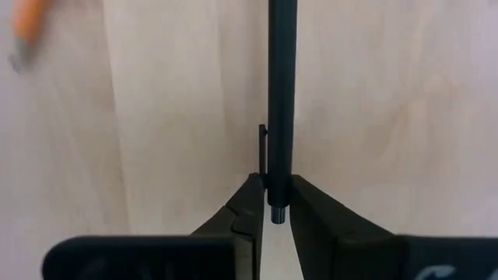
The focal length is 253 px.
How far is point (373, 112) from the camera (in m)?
0.129
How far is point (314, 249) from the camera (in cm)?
7.1
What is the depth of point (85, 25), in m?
0.108
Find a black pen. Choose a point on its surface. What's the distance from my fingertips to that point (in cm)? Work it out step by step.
Where the fingertips would meet: pixel (274, 184), depth ~ 10.9 cm
Black pen: pixel (282, 92), depth ~ 9.7 cm
Ahead = object depth - fingertip depth = 9.7 - 10.9 = -1.2 cm
Right of the fingertips ~ 0.2 cm
Down from the fingertips ~ -3.7 cm
Straight-line distance = sqrt(ahead**2 + right**2 + down**2) = sqrt((-1.2)**2 + 0.2**2 + (-3.7)**2) = 3.9 cm
